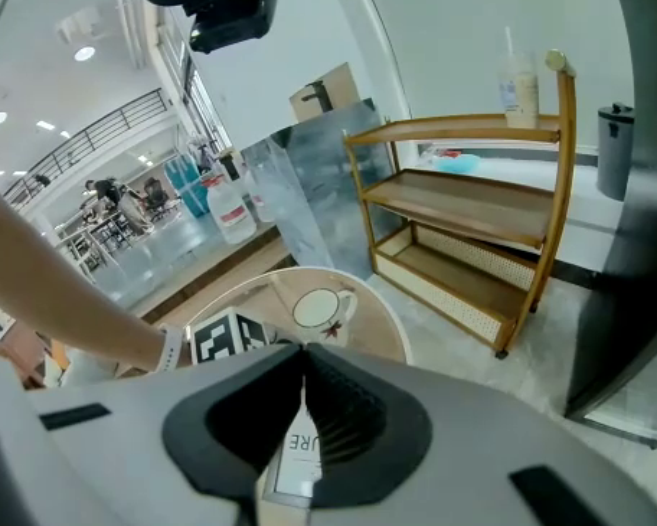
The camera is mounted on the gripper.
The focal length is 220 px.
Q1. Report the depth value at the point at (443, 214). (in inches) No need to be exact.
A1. Approx. 22 inches

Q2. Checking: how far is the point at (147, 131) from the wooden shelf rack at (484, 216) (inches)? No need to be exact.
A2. Approx. 283 inches

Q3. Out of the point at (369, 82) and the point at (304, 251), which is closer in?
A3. The point at (369, 82)

